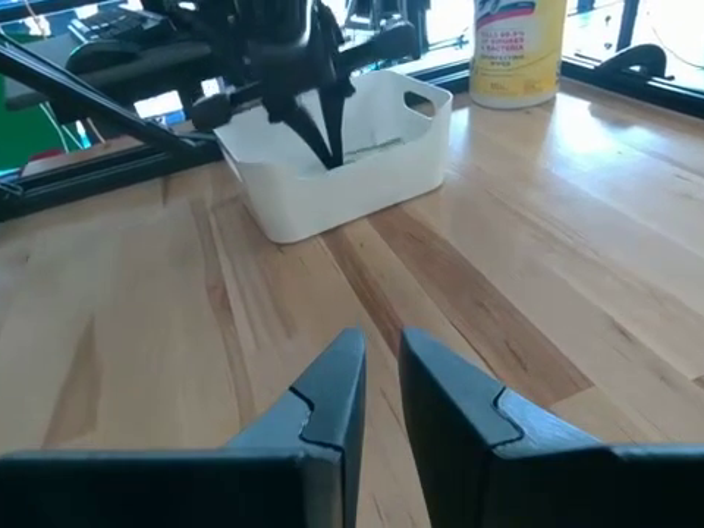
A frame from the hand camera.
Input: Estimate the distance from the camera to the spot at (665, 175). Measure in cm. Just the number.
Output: 41.5
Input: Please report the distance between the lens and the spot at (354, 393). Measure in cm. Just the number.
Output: 7.4
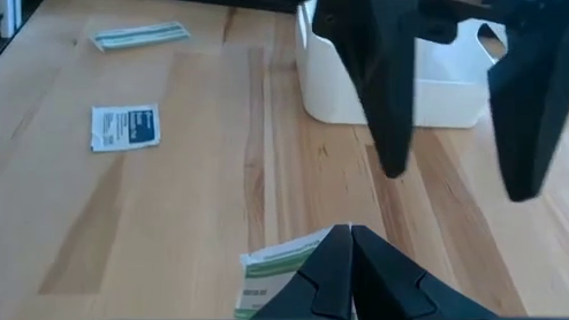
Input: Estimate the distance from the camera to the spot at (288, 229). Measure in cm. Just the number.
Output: 26.1
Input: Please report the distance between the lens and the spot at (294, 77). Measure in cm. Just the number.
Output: 38.2
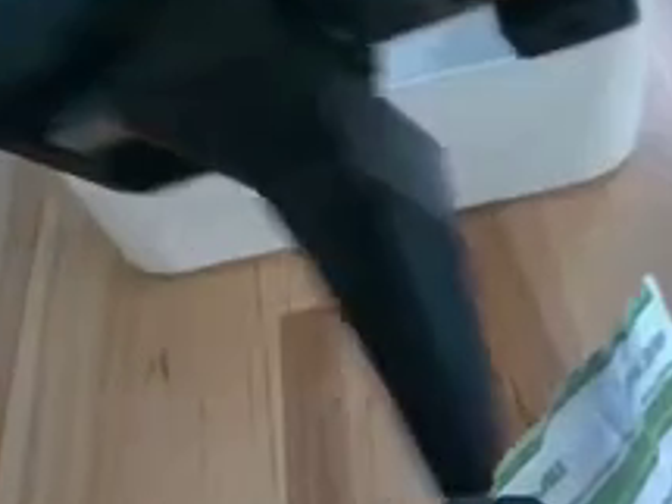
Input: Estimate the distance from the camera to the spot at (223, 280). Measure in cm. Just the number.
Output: 33.8
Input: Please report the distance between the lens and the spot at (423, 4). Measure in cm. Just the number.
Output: 15.7
